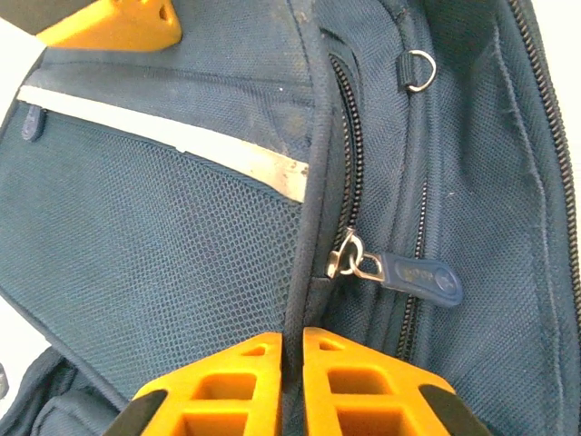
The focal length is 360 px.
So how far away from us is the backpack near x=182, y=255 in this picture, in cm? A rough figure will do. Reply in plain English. From the lens, the backpack near x=182, y=255 is about 12 cm away.
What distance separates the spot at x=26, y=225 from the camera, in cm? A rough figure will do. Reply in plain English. The photo places the spot at x=26, y=225 at a depth of 18 cm.
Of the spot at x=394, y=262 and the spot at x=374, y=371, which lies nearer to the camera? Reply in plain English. Of the spot at x=374, y=371 and the spot at x=394, y=262, the one nearer the lens is the spot at x=374, y=371.
